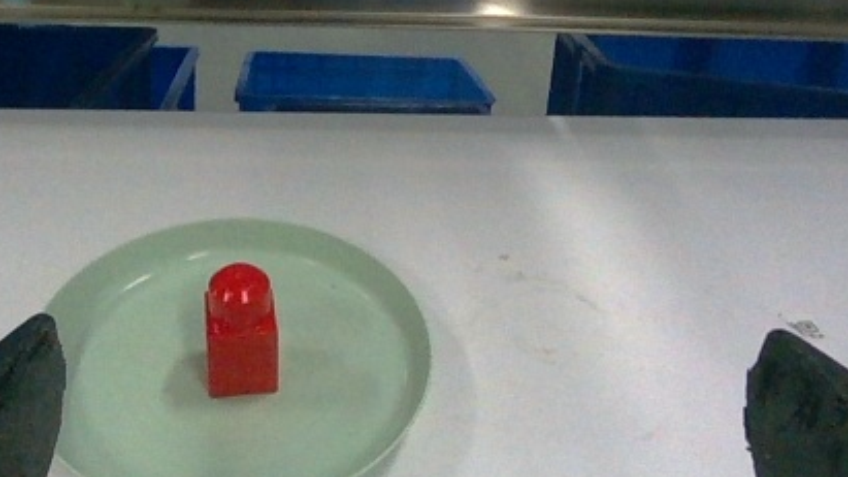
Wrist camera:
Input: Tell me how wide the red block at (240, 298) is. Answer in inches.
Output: 1.2 inches
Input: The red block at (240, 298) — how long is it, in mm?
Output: 59 millimeters
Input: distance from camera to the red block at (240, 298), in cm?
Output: 33.9 centimeters
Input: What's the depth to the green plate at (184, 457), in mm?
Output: 333 millimeters
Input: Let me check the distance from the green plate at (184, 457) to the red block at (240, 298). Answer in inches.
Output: 2.7 inches
